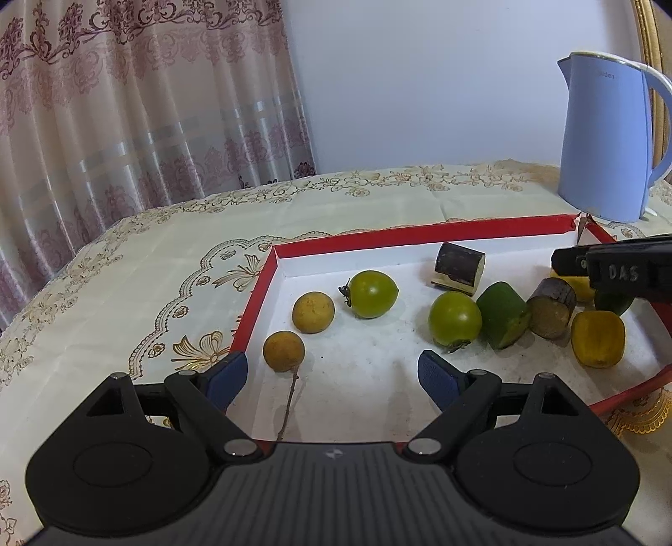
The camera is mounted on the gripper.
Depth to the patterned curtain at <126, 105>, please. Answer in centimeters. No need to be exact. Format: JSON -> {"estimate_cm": 65}
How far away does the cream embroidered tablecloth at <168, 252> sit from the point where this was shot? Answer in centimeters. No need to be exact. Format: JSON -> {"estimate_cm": 40}
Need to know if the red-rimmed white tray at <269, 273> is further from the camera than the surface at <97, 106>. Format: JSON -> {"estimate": false}
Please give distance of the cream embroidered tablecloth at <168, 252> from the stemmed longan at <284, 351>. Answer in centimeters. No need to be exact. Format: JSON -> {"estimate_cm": 31}
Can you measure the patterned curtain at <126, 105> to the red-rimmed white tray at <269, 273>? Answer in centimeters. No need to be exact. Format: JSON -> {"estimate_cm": 82}
